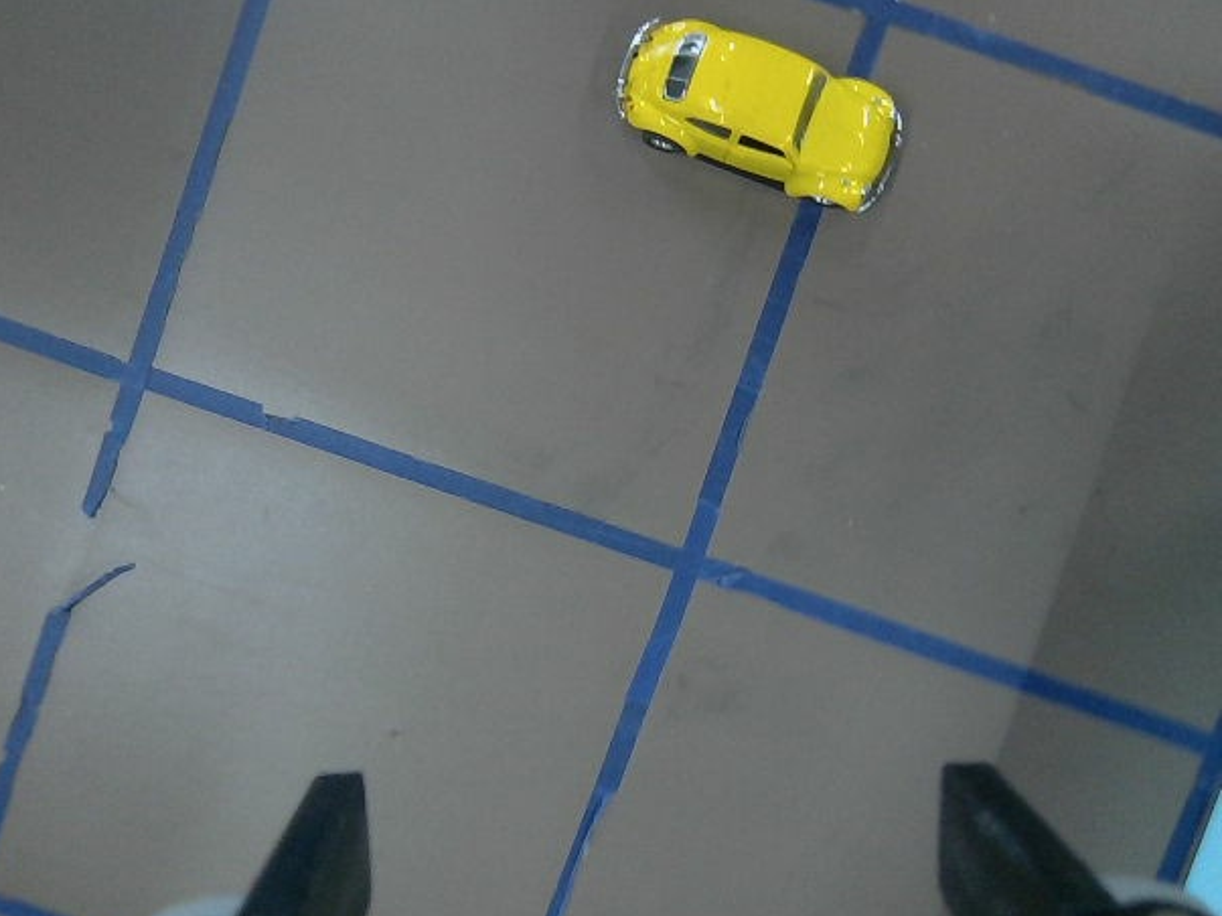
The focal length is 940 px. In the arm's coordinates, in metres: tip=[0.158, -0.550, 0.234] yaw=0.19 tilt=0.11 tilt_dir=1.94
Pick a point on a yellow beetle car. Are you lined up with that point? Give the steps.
Yellow beetle car: pixel (724, 96)
Where the gripper would land: (619, 594)
Offset right in the picture ≈ 0.041 m
Offset up in the picture ≈ 0.194 m
Picture right, in the arm's axes = (cos(yaw), sin(yaw)) = (cos(0.19), sin(0.19)) = (0.982, 0.189)
Picture up, in the arm's axes = (-sin(yaw), cos(yaw)) = (-0.189, 0.982)
Move = offset right × picture right + offset up × picture up = 0.041 × (0.982, 0.189) + 0.194 × (-0.189, 0.982) = (0.004, 0.198) m
New position = tip + move = (0.158, -0.550) + (0.004, 0.198) = (0.162, -0.352) m
Distance to move = √(0.004² + 0.198²) = 0.198 m
Lined up (within 0.02 m)? 0.198 ≥ 0.02, so no
